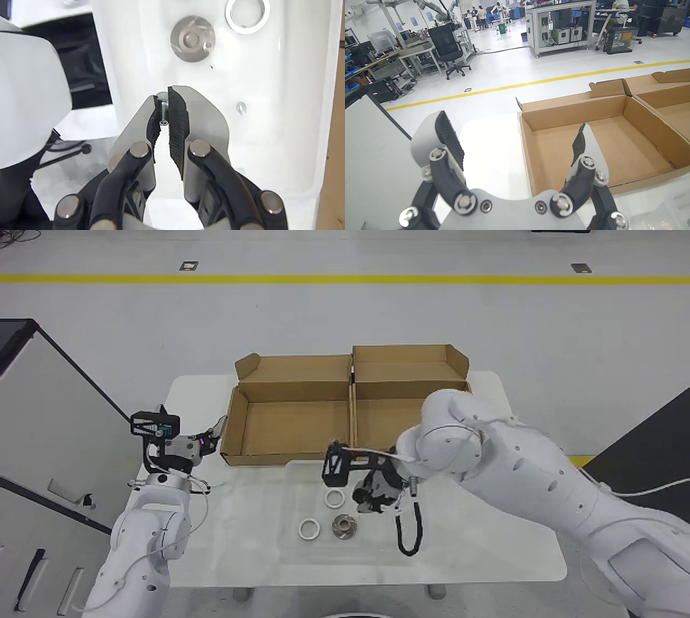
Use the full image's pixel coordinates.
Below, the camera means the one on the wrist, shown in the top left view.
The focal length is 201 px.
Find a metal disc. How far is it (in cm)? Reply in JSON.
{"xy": [192, 37], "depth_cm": 23.6}
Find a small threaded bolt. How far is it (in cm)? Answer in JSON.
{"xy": [162, 110], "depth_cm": 12.5}
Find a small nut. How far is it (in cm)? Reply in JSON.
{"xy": [241, 106], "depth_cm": 26.8}
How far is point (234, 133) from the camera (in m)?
0.286
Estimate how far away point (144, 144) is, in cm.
8.9
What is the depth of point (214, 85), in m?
0.268
